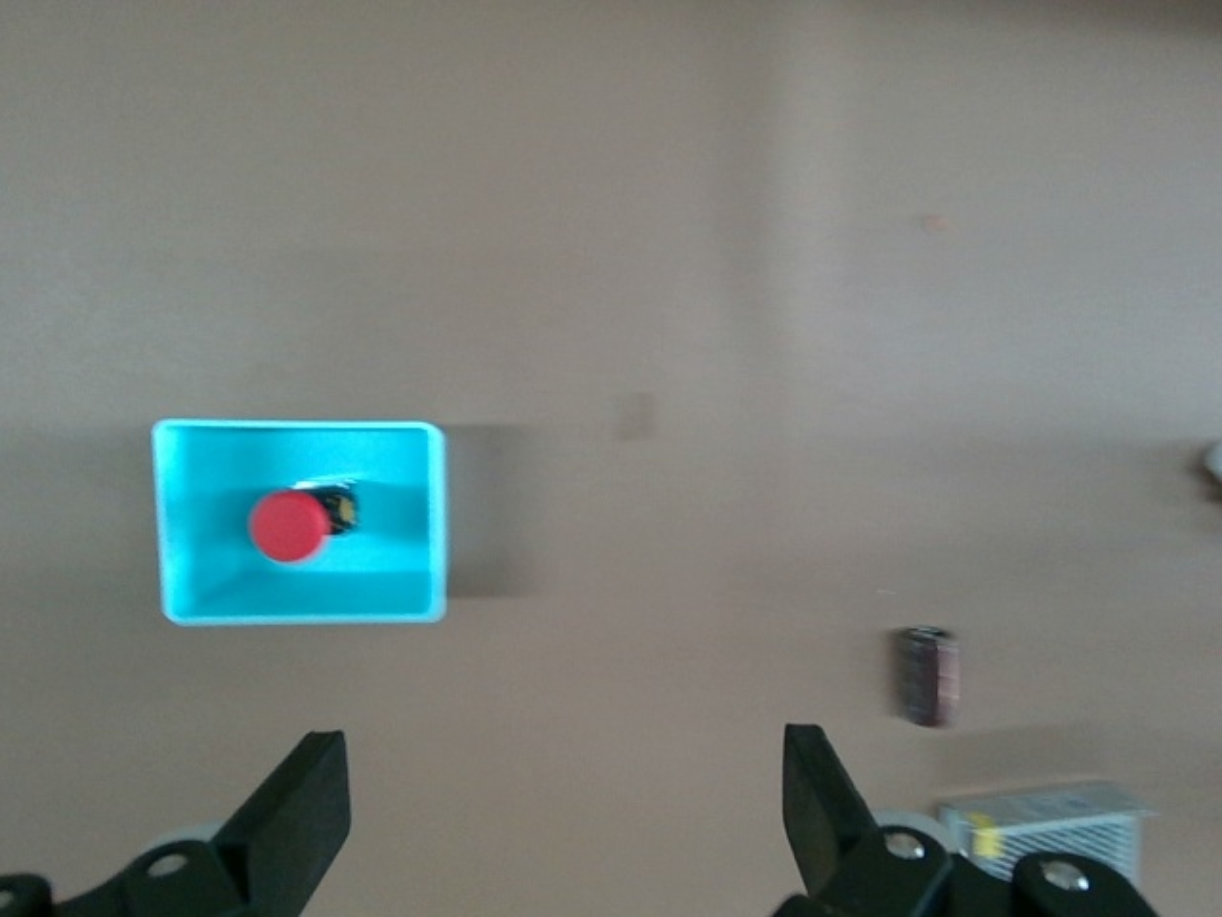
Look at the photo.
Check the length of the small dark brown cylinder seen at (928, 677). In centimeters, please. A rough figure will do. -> Around 7 centimetres.
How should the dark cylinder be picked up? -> Close the fingers gently across its narrow sides, since it could roll if nudged.
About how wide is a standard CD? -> A standard CD is about 12 centimetres across.
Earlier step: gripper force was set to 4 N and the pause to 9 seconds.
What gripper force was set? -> The gripper force was set to 4 N.
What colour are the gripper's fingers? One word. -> Black
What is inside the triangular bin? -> The bin is actually rectangular, and it holds a round red-topped object and a dark object.
